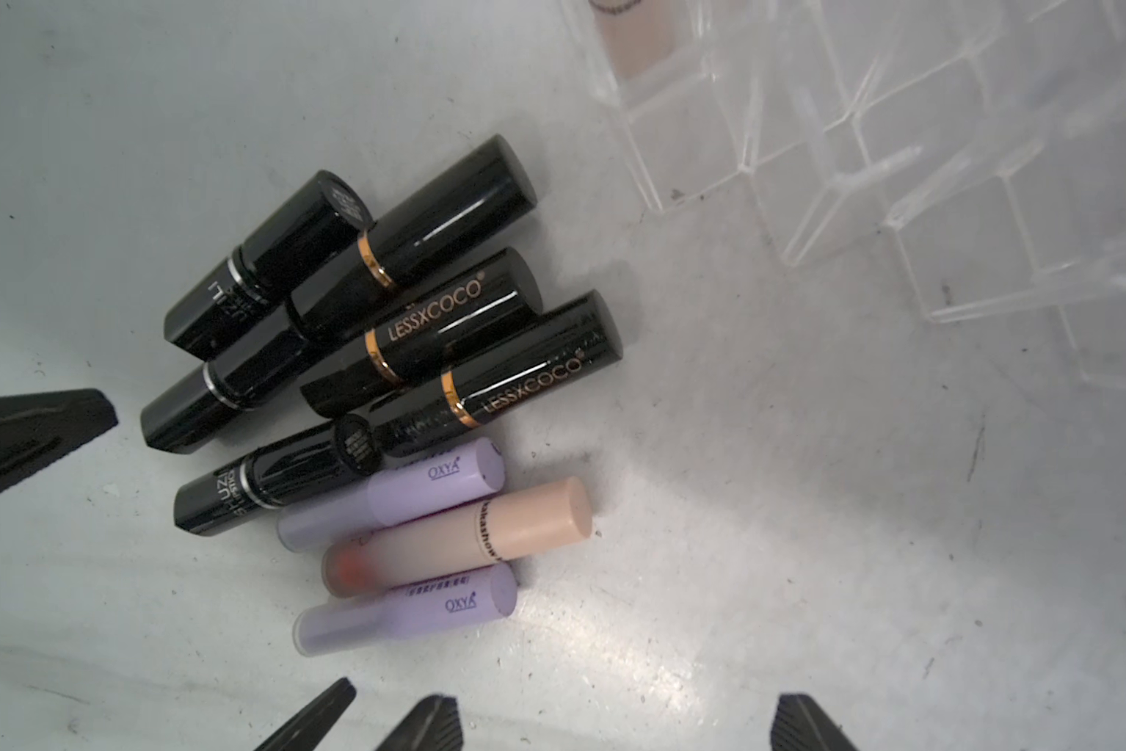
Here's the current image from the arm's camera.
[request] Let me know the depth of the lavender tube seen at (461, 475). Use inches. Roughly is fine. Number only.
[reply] 6
